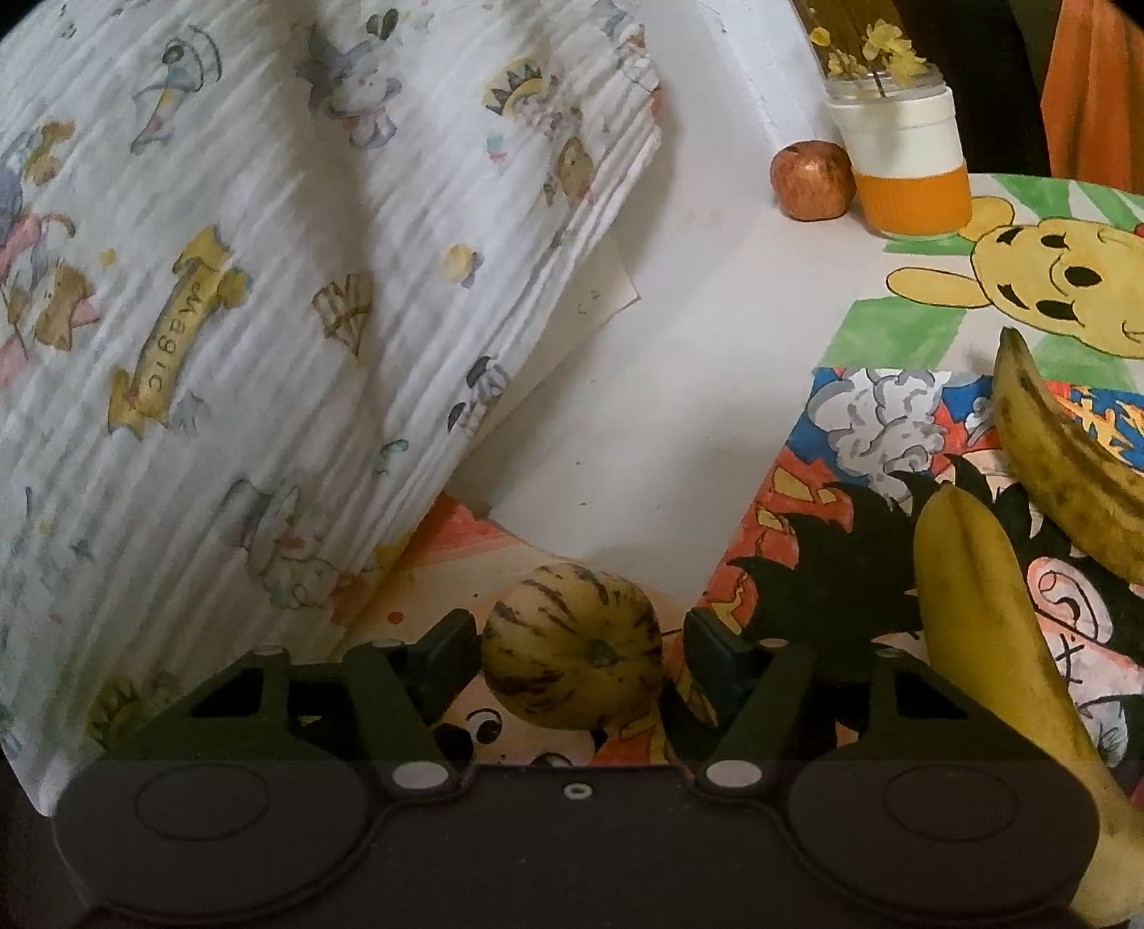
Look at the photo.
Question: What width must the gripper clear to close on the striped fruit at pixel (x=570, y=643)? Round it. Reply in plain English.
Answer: That'd be about 5 centimetres.

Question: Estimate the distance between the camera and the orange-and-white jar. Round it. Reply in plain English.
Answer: 21 centimetres or so.

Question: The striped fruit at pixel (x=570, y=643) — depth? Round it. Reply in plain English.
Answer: About 14 centimetres.

